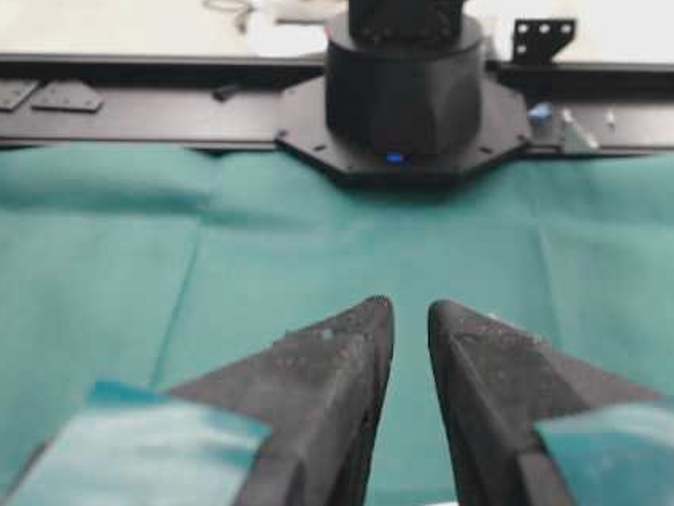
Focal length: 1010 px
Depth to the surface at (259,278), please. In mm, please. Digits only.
693
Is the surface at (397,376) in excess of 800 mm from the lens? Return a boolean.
false
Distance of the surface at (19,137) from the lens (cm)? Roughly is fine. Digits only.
87
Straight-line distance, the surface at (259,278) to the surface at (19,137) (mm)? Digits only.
306
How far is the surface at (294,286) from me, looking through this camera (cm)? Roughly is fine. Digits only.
68
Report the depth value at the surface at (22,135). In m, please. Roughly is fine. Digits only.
0.88
